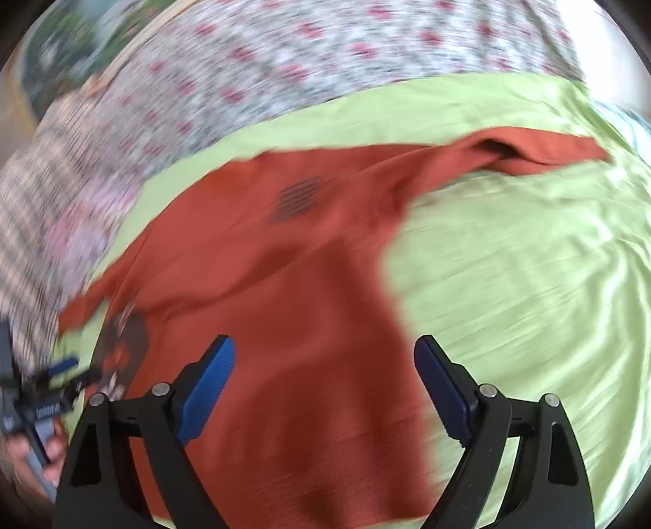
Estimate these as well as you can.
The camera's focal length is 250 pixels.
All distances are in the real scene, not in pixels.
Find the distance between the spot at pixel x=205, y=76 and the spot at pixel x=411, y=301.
approx 0.543 m
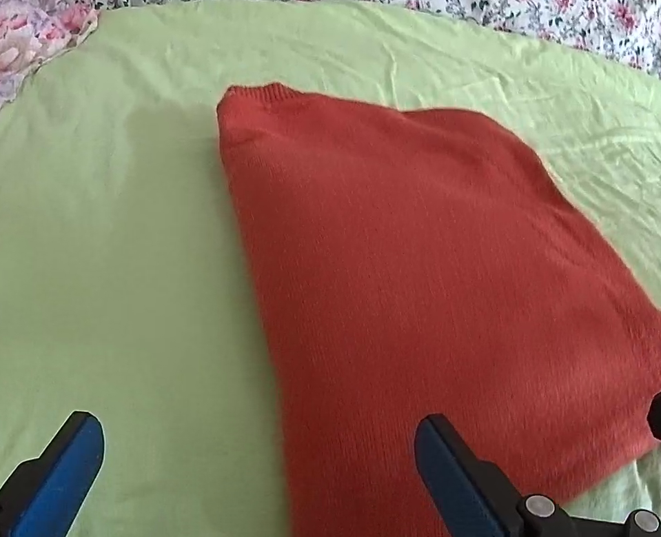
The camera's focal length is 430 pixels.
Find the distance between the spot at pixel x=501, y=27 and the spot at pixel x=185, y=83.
approx 0.462 m
